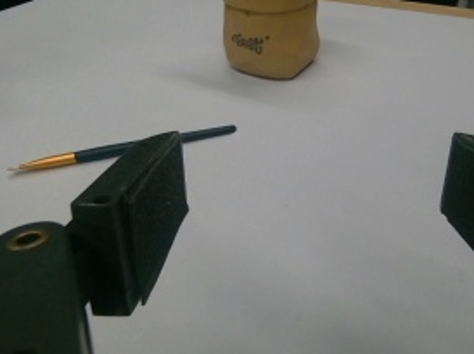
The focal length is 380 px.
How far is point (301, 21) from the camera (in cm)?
29.8
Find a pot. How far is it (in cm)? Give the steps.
Position in the image: (269, 19)
Edge pixels: (224, 21), (315, 21)
Size in the image = 315 - 224 = 91 px
Actual size ≈ 7.6 cm
Depth = focal length × actual size / size in the image = 380 × 7.6 / 91 = 31.7 cm
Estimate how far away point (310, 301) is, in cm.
16.6
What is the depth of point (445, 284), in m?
0.169
